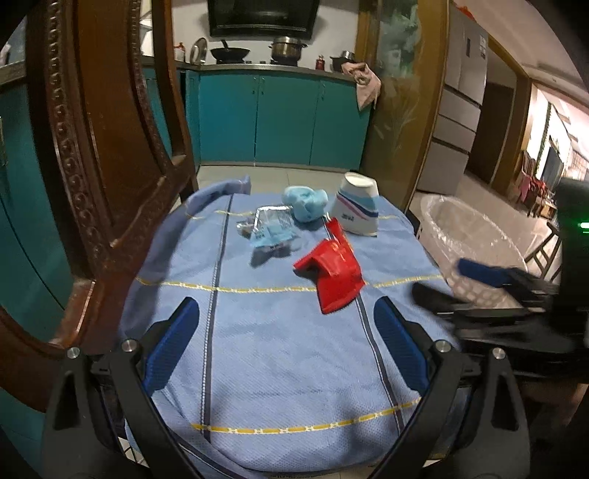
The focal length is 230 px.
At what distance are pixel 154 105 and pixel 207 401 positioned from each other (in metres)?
1.035

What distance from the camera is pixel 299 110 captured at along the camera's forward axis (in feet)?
4.685

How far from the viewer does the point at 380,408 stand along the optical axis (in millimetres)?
144

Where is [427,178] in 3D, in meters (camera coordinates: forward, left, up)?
(1.620, -1.222, 0.506)

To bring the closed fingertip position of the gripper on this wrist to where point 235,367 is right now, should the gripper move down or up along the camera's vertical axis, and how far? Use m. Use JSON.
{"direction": "down", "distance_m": 0.083}

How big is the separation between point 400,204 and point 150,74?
1.428 m

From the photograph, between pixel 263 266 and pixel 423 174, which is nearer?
pixel 263 266

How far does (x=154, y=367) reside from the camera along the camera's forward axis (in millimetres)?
60

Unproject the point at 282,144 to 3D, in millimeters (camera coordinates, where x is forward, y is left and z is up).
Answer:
(1581, 21, 687)

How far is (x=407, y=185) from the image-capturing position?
1107 millimetres

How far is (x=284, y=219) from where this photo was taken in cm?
29.3

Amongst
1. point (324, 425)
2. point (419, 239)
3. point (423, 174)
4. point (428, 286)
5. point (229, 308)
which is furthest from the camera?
point (423, 174)

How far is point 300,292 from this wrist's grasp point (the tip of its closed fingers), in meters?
0.128

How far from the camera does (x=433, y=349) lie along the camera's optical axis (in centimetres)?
6.4

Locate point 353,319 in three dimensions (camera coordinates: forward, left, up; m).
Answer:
(0.226, -0.074, -0.088)

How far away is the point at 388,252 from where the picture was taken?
0.319 meters

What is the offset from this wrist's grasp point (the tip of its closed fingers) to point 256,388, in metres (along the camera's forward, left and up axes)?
(0.032, 0.024, -0.095)

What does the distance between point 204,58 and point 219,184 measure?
1.875m

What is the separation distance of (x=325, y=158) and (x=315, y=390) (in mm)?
1707

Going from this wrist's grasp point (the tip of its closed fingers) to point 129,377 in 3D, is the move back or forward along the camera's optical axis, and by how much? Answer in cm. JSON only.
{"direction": "back", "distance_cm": 8.2}

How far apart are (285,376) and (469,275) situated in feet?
0.655

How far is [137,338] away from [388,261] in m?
0.331

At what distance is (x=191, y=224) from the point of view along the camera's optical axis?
0.338m

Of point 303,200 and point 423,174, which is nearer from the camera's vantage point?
point 303,200

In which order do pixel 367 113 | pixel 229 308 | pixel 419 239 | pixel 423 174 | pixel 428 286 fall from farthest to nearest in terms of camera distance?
1. pixel 423 174
2. pixel 367 113
3. pixel 419 239
4. pixel 428 286
5. pixel 229 308

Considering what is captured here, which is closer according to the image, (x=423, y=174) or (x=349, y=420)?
(x=349, y=420)

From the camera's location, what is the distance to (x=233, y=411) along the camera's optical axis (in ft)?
0.464
